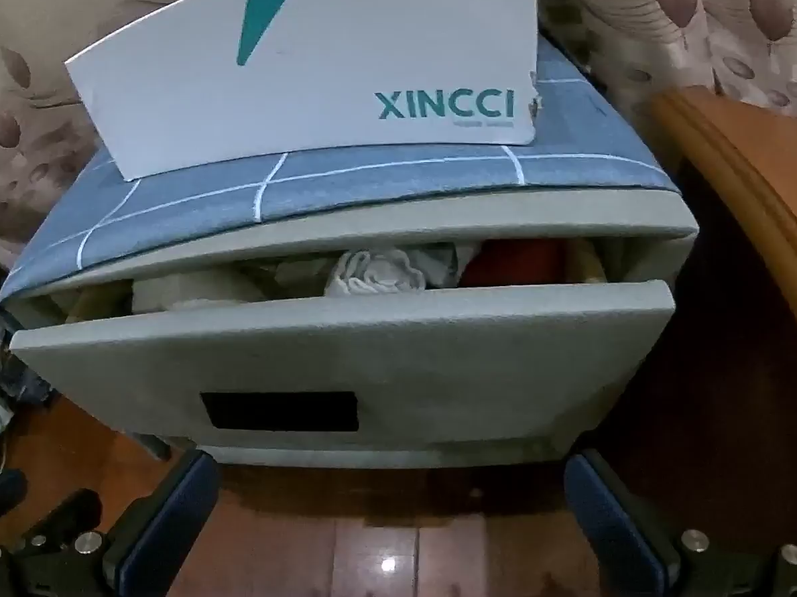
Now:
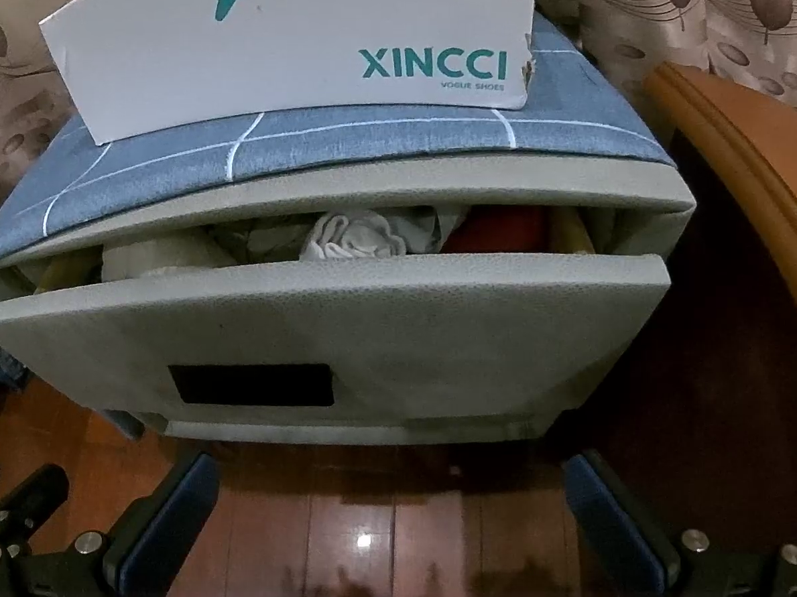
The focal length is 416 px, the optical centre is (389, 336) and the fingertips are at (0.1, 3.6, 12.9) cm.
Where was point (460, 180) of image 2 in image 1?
[475, 218]
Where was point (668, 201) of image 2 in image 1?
[672, 227]
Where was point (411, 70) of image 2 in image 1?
[425, 111]
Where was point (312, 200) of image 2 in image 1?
[337, 239]
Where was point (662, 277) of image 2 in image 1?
[667, 301]
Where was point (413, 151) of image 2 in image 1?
[429, 191]
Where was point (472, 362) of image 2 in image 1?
[490, 388]
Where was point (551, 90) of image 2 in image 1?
[559, 122]
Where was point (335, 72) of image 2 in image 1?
[352, 112]
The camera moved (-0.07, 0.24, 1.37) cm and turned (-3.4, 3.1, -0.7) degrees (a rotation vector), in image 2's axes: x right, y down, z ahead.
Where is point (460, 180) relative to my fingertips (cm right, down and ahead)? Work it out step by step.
Same point in image 1: (475, 218)
Lens distortion: too large to triangulate
Depth: about 17.5 cm
Right of the camera: about 3.2 cm
Down from the camera: about -7.0 cm
From the fingertips = (right, down, depth) - fingertips = (3.2, -7.0, 17.5) - (0.1, 3.6, 12.9) = (3.1, -10.6, 4.6) cm
Between the fingers? no
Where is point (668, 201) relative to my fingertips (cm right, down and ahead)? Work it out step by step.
Same point in image 1: (672, 227)
Lens distortion: noticeable, but triangulation still works here
Without the rotation = (672, 227) rotated by (3.4, -3.1, 0.7) degrees = (646, 208)
Parallax in x = 646 - 668 = -22 px
Pixels from centre = 646 - 389 = 257 px
Depth = (focal length * move right - pixels from centre * move ahead) / parallax = (416 * (-0.07) - 257 * 1.37) / (-22) = (-29.12 - 352.09) / (-22) = -381.21 / (-22) = 17.3 cm
Right of the camera: about 14.6 cm
Down from the camera: about -7.1 cm
From the fingertips = (right, down, depth) - fingertips = (14.6, -7.1, 17.3) - (0.1, 3.6, 12.9) = (14.5, -10.7, 4.4) cm
Between the fingers? no
